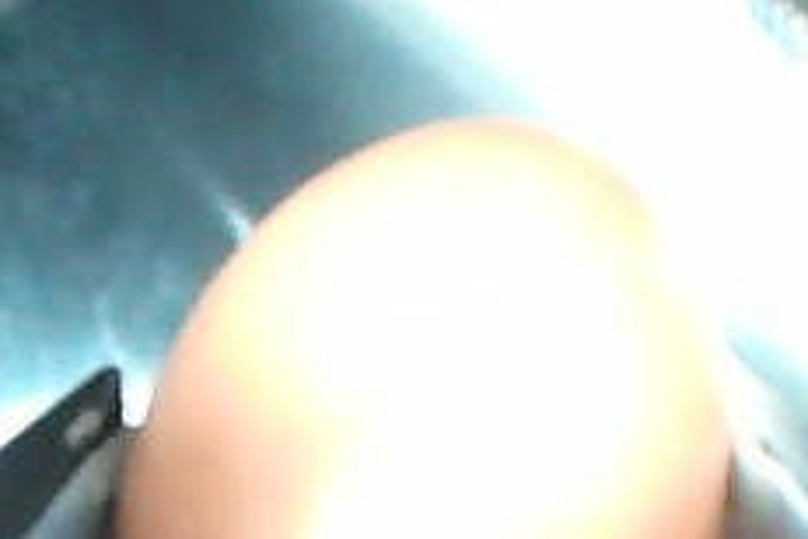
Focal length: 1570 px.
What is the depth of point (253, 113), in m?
0.163
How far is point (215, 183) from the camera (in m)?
0.161
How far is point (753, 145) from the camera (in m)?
0.164
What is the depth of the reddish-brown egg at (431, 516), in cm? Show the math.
Real span ≈ 4.4 cm
Edge pixels: (117, 516), (725, 516)
Apparent span = 725 − 117 = 608 px
Distance from the camera = focal length × real span ÷ apparent span = 1570 × 4.4 ÷ 608 = 11.4 cm
